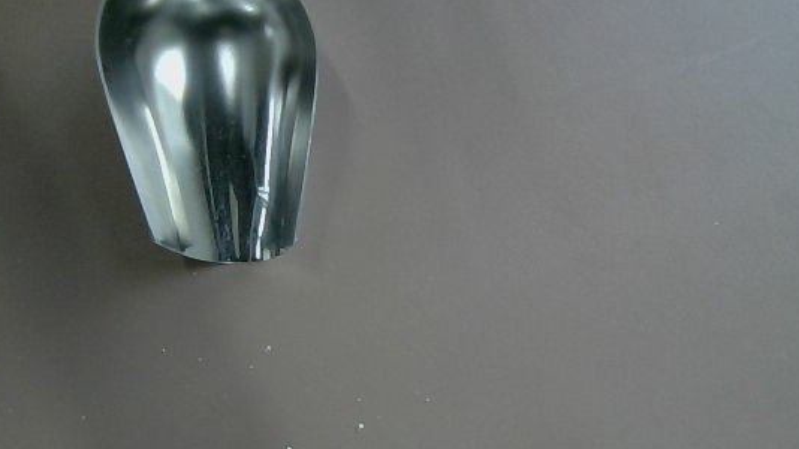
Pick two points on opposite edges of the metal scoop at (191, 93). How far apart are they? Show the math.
Physical span ~ 9.3 cm
Endpoints: (106, 93), (314, 93)
Span in the image = 314 - 106 = 208 px
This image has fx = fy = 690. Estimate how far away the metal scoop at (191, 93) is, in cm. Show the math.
Depth = focal length * physical span / span in the image = 690 * 9.3 / 208 = 30.9 cm
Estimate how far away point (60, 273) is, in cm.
35.3
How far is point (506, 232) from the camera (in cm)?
37.2
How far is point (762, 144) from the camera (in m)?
0.381
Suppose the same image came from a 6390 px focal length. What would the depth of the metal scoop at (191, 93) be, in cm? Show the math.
Depth = focal length * physical span / span in the image = 6390 * 9.3 / 208 = 285.7 cm
